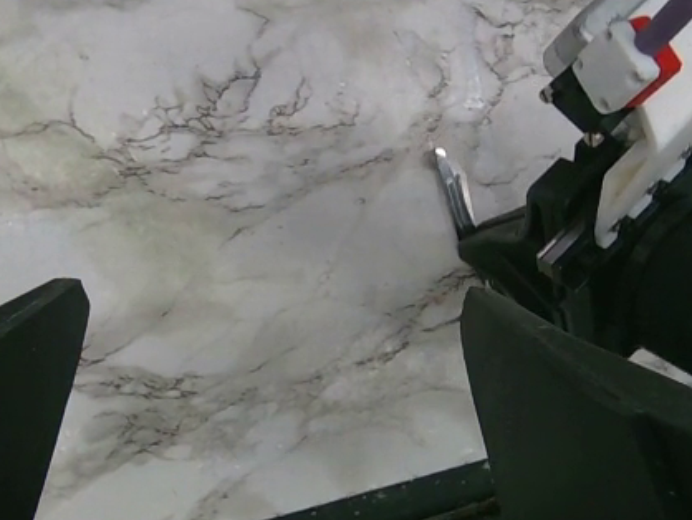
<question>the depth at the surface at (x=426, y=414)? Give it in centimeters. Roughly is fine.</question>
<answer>approx. 36 centimeters</answer>
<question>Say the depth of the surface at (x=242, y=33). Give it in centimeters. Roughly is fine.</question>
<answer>approx. 32 centimeters</answer>
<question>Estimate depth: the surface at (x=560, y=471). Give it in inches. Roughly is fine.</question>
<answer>approx. 4 inches</answer>
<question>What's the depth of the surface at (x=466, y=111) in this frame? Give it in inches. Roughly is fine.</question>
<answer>approx. 14 inches</answer>
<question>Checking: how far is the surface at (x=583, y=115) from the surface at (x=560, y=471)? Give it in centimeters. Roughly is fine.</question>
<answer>approx. 13 centimeters</answer>
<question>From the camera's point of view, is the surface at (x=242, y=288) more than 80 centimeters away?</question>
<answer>no</answer>
